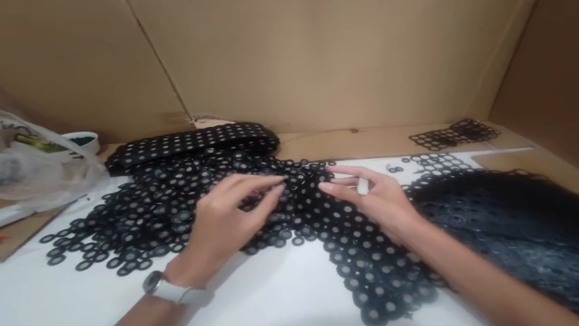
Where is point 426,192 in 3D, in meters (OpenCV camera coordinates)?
(0.252, 0.072, 0.422)

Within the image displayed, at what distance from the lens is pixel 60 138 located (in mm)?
573

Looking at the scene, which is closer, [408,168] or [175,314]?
[175,314]

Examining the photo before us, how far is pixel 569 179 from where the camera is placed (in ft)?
1.384

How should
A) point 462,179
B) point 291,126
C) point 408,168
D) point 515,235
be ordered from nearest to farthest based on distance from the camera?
point 515,235, point 462,179, point 408,168, point 291,126

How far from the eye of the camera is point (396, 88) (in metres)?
0.558

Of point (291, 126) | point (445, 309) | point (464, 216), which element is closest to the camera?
point (445, 309)

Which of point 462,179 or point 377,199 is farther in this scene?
point 462,179

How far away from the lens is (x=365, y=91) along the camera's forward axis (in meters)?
0.569

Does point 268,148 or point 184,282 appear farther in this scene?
point 268,148

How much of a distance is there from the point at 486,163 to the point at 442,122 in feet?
0.721

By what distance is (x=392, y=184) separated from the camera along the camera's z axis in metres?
0.314

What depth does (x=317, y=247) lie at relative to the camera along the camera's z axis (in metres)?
0.356

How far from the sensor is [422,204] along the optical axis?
39.3cm

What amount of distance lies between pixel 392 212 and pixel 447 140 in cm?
42.8

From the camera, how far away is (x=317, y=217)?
36.9 centimetres

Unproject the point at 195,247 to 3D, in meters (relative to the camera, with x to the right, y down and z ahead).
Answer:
(-0.103, 0.124, 0.289)

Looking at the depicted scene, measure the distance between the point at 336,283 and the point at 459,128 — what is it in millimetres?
610

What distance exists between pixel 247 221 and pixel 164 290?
0.367 ft

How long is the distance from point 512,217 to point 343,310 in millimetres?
291

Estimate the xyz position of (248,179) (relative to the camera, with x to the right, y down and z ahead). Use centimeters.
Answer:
(-4.9, 2.7, 31.6)

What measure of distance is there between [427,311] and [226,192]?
0.962 ft

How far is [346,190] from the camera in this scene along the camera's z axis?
32.1 centimetres
